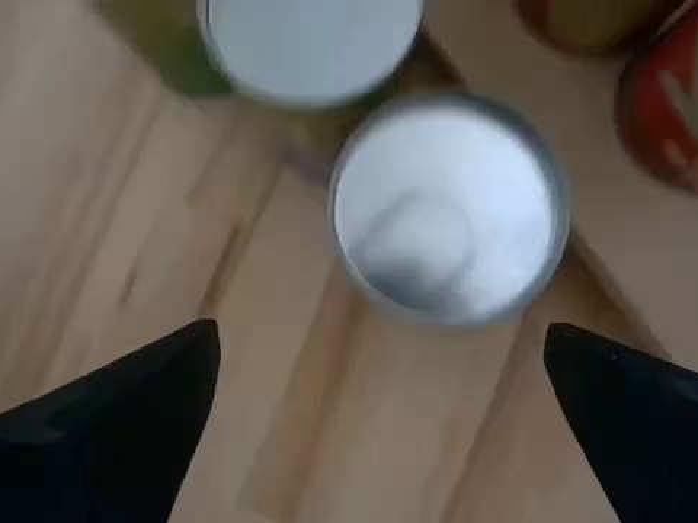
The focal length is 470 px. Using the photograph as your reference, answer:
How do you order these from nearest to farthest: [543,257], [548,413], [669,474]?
[669,474] → [543,257] → [548,413]

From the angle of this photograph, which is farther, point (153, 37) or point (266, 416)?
point (266, 416)

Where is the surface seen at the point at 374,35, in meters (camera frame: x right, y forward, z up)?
(0.007, 0.133, 0.064)

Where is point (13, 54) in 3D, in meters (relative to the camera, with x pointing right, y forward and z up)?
(-0.169, 0.235, 0.104)

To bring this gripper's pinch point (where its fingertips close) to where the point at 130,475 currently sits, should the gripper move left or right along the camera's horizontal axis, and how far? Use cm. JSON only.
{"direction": "left", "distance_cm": 4.2}

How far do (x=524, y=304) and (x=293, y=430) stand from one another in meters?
0.130

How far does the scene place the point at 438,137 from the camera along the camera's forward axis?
0.428 ft

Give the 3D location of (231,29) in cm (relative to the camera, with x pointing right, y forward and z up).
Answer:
(-3.3, 13.1, 6.5)

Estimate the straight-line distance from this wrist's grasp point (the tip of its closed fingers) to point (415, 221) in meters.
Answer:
0.038

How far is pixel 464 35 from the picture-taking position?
0.613 feet

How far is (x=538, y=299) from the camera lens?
0.216 metres

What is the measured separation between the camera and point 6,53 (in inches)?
9.27

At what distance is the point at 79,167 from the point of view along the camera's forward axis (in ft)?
0.754

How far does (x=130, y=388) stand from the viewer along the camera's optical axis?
68mm

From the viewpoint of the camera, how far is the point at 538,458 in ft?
0.687

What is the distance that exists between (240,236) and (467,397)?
12.9 cm

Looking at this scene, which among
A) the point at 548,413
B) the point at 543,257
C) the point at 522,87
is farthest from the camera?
the point at 548,413

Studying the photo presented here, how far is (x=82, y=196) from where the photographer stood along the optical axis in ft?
0.750

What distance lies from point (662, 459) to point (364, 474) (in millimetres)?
156

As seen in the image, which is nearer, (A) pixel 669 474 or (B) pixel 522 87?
(A) pixel 669 474

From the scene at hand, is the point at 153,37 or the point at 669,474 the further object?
the point at 153,37

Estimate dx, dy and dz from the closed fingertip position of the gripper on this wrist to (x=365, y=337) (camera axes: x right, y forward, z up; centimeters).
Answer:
(-0.2, 10.8, -1.5)

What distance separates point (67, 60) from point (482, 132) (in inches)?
8.52

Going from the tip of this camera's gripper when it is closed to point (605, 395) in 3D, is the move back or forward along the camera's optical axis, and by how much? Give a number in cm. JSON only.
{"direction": "back", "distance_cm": 2.2}

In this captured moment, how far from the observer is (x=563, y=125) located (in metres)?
0.182

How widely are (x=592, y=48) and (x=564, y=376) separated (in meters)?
0.138

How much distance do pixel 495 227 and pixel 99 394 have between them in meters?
0.101
